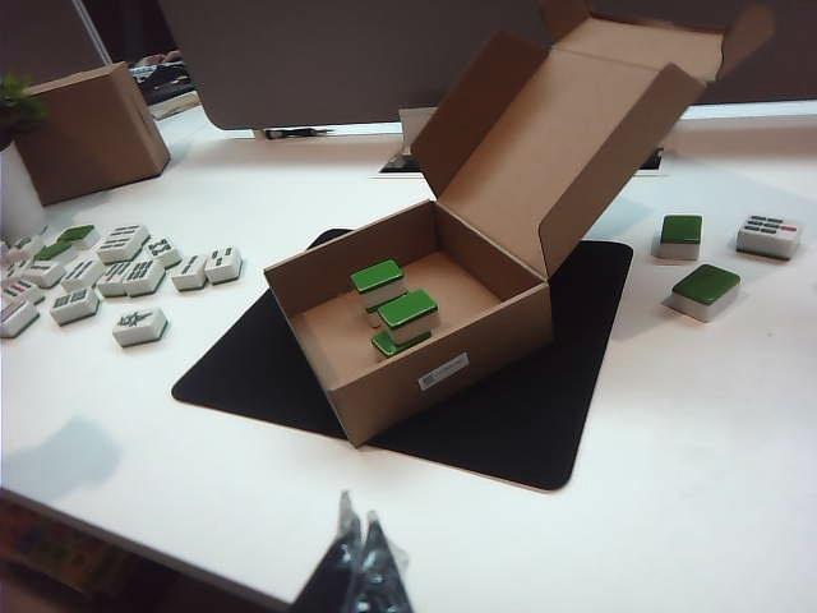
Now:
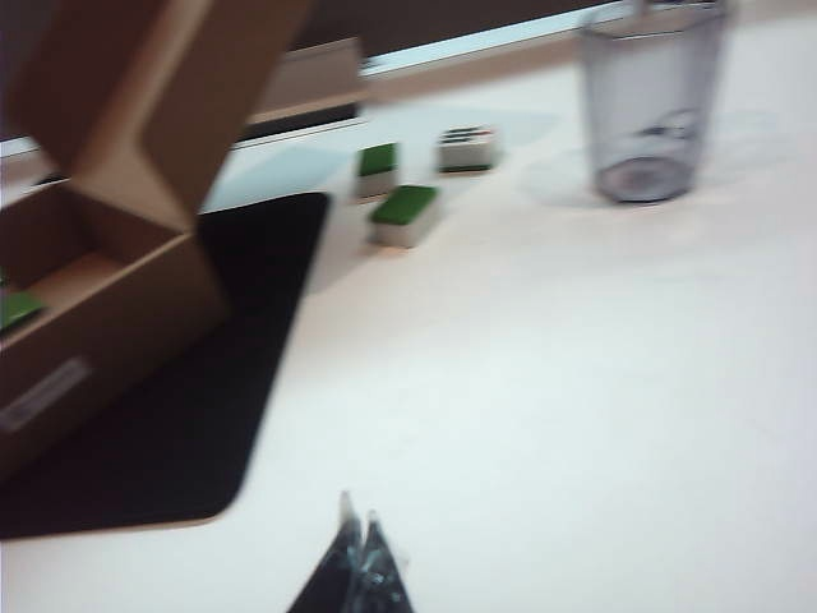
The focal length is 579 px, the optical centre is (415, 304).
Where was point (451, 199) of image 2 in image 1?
[746, 284]
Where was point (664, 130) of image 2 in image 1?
out of view
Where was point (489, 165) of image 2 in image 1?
[788, 258]
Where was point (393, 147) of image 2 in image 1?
[699, 220]
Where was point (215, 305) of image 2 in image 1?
[546, 333]
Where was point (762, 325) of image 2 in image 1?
out of view
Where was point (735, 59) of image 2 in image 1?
out of view
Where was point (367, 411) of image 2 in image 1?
[663, 452]
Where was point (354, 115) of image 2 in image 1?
[656, 167]
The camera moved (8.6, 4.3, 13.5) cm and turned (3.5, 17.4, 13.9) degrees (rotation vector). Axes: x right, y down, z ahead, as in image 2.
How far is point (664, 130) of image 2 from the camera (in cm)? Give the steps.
Match in image 1: out of view, so can't triangulate
Estimated depth ≈ 32.8 cm
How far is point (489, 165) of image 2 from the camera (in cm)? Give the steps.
Match in image 1: (788, 258)
Lens distortion: small
Corrected for the turn = (788, 258) rotated by (-3.5, -17.4, -13.9) degrees = (560, 240)
Disparity in y = 240 - 165 = 75 px
Pixels from centre = 240 - 304 = -64 px
Depth = (focal length * move down - pixels from centre * move ahead) / disparity = (579 * 4.3 - (-64) * 13.5) / 75 = (2489.7 - (-864)) / 75 = 3353.7 / 75 = 44.7 cm
